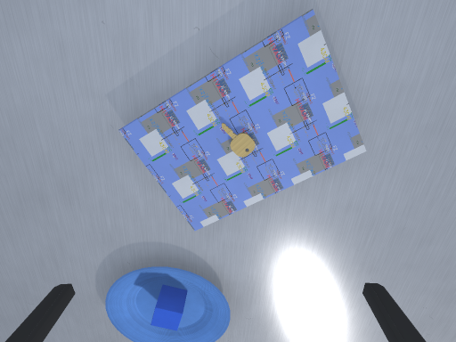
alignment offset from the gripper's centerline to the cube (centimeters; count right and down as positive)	(-8, 24)
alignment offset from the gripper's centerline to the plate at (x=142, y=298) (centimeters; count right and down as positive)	(-13, 26)
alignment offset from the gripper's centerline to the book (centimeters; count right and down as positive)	(3, -3)
